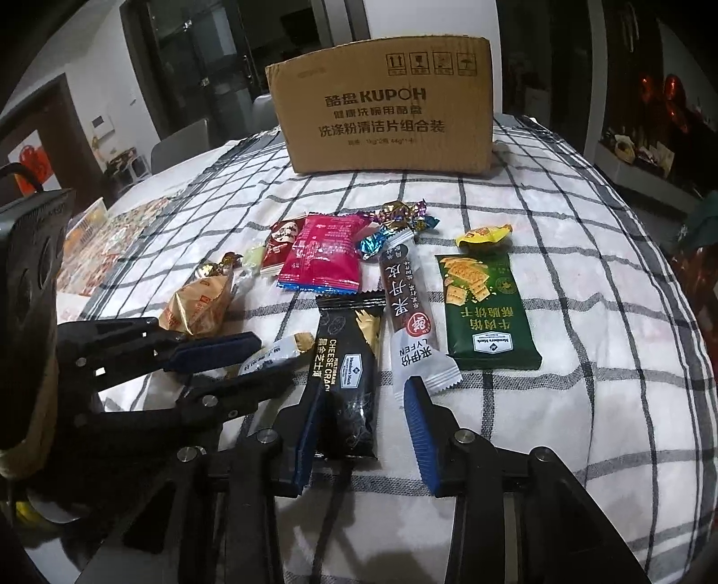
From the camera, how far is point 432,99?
7.71 inches

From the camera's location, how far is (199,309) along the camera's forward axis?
14.8 centimetres

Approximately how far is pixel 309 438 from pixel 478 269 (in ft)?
0.439

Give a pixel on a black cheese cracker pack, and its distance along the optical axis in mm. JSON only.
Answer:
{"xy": [348, 360], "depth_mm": 136}

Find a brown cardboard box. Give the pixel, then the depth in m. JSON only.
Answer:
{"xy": [386, 103], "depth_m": 0.213}

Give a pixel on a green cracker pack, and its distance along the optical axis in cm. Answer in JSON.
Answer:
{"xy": [485, 310], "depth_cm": 13.9}

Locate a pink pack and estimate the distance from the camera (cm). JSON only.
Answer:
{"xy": [323, 256], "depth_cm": 17.6}

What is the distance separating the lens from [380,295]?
159 millimetres

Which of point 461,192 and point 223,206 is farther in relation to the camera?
point 223,206

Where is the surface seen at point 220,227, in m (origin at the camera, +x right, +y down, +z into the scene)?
(-0.162, -0.092, 0.273)

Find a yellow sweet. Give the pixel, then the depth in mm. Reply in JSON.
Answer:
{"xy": [485, 236], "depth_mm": 164}

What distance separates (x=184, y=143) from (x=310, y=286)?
0.943 meters

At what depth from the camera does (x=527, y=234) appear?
0.614 feet

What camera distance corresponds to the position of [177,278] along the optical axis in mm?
229

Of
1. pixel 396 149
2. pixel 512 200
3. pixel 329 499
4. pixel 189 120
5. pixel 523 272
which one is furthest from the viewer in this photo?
pixel 189 120

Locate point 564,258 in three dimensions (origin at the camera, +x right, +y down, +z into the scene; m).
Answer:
(0.151, -0.039, 0.165)

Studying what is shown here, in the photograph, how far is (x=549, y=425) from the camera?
0.102 metres

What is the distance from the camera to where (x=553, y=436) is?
9.8cm

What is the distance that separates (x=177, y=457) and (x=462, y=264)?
172mm

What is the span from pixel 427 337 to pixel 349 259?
0.076 m

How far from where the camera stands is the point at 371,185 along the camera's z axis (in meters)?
0.267

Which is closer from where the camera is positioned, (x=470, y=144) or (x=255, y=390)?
(x=255, y=390)
